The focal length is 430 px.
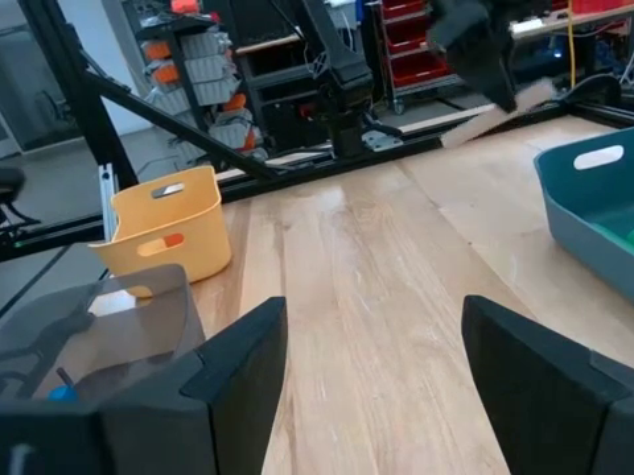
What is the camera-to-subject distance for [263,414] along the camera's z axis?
0.08 metres

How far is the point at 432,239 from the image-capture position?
0.44 m

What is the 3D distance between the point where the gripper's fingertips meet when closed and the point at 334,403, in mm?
198

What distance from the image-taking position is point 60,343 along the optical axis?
36.1 cm

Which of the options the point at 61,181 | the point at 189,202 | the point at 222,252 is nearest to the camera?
the point at 222,252

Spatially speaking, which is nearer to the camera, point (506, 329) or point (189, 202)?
point (506, 329)

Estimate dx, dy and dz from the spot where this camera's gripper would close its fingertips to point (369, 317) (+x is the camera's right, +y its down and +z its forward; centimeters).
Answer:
(2.9, 4.8, 24.5)

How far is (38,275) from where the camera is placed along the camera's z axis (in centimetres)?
287.6

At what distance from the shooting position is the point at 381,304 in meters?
0.37

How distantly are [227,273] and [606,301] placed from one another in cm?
35.9

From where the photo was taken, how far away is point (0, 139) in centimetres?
491.1

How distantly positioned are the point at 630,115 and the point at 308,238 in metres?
0.47

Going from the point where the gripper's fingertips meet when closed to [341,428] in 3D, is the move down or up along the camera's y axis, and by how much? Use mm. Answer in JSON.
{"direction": "down", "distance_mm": 100}

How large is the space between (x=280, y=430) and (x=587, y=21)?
9.041 ft

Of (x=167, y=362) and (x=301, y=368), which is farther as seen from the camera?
(x=167, y=362)

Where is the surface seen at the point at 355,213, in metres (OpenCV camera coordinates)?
(0.050, -0.031, 0.542)

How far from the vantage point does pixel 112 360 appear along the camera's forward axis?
37.7cm

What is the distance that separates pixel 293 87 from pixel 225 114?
3.393 ft

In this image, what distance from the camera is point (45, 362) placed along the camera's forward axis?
0.35m

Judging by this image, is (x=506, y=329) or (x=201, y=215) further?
(x=201, y=215)

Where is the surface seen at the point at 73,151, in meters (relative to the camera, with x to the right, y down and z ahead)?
(-2.865, -1.019, 5.090)

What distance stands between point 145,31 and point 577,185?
247.5cm

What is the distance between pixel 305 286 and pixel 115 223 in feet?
1.05

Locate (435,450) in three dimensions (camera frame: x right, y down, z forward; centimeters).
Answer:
(6.7, 12.0, 23.6)

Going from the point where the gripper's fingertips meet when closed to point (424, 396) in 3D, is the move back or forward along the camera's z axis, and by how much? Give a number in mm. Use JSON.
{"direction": "forward", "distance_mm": 161}

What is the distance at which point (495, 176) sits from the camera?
0.54 meters

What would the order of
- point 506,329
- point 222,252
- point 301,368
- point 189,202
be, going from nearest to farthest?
point 506,329 < point 301,368 < point 222,252 < point 189,202
